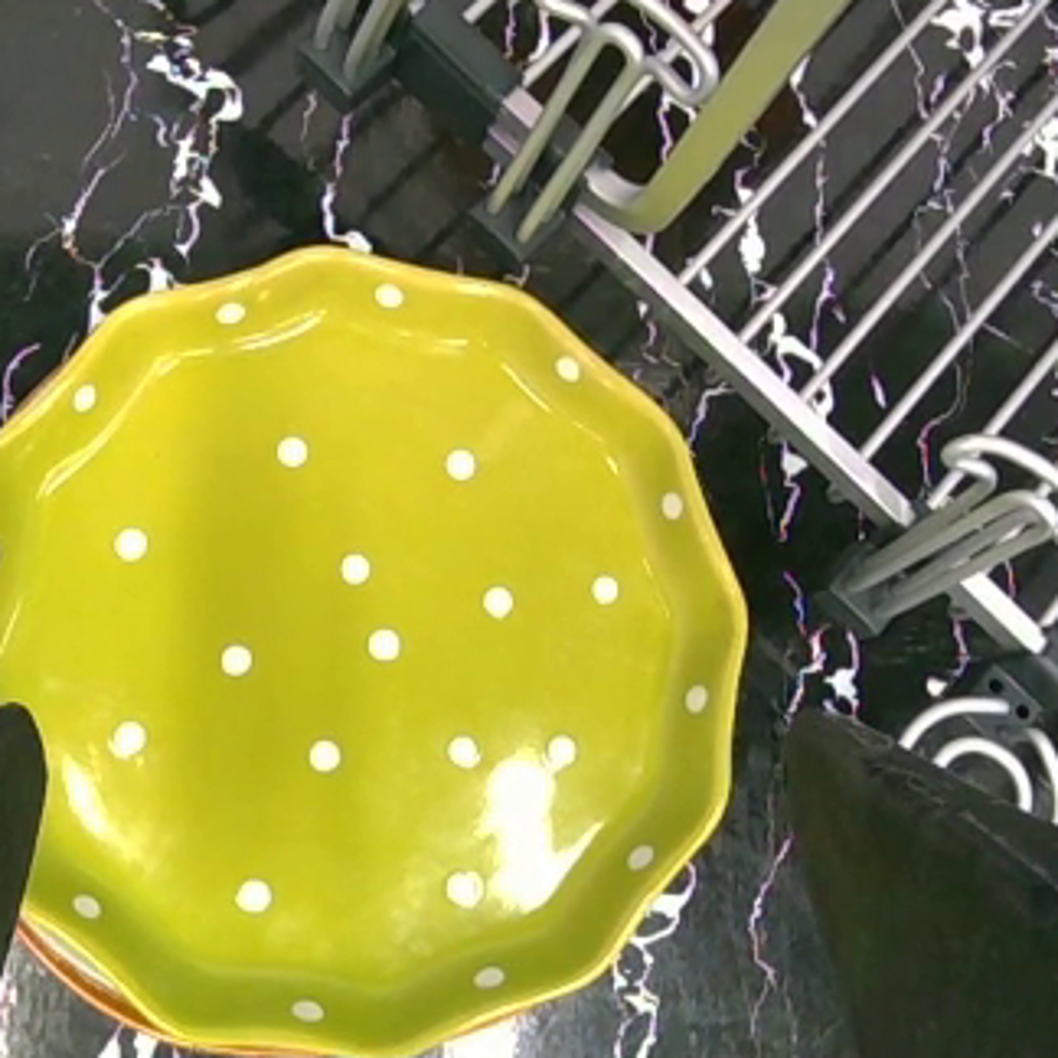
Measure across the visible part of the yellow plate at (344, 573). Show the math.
Actual size ≈ 19.1 cm
Opposite edges: (186, 288), (489, 1021)
Apparent size = sqrt((489 - 186)^2 + (1021 - 288)^2) = 793 px
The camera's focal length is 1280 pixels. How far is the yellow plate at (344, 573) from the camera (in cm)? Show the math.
Depth = focal length * actual size / apparent size = 1280 * 19.1 / 793 = 30.8 cm
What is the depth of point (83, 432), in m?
0.311
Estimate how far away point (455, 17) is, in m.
0.306
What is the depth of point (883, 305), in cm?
40.8
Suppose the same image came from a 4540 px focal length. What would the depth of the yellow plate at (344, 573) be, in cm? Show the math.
Depth = focal length * actual size / apparent size = 4540 * 19.1 / 793 = 109.3 cm
